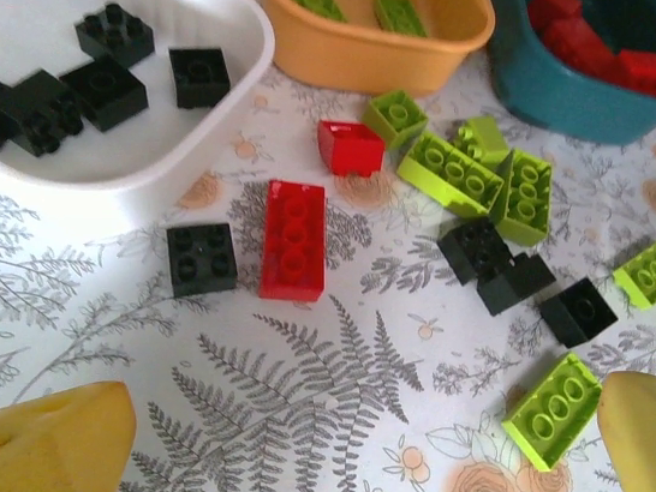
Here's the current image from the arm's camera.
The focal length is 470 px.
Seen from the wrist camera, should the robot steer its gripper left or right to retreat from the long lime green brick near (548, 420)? left
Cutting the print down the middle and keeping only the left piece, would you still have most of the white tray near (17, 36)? yes
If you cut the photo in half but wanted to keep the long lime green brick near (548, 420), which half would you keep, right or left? right
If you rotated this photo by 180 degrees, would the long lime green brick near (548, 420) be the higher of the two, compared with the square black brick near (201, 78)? yes
